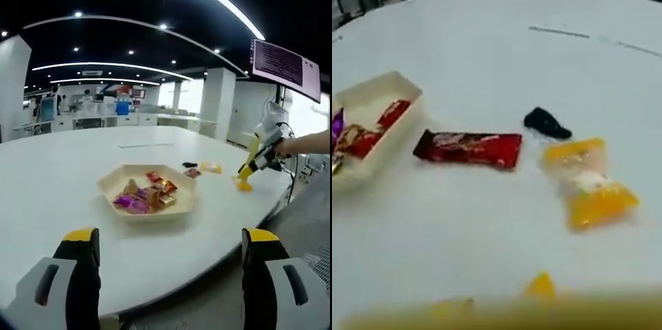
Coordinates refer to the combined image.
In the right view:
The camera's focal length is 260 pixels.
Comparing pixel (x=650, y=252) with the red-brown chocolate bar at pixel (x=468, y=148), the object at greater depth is the red-brown chocolate bar at pixel (x=468, y=148).
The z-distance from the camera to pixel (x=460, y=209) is 19 cm.
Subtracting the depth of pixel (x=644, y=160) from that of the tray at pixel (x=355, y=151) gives 5 cm.
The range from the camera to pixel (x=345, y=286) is 16 cm.
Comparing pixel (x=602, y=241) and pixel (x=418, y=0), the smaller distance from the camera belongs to pixel (x=602, y=241).
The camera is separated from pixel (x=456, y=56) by 40 cm.
